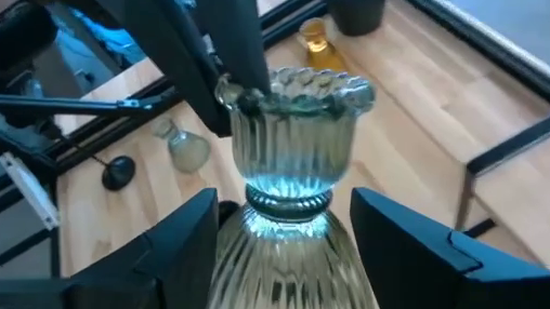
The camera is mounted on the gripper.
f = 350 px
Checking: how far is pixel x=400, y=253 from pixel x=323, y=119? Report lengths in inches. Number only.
1.4
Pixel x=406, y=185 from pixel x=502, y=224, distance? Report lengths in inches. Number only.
7.2
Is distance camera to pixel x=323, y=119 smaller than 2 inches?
No.
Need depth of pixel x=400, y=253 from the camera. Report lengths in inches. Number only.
3.1
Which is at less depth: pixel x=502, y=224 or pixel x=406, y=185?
pixel x=502, y=224
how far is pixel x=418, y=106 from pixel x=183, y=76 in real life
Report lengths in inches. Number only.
18.8
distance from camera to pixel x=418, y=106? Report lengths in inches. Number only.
19.8
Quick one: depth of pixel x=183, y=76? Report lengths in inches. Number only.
3.4
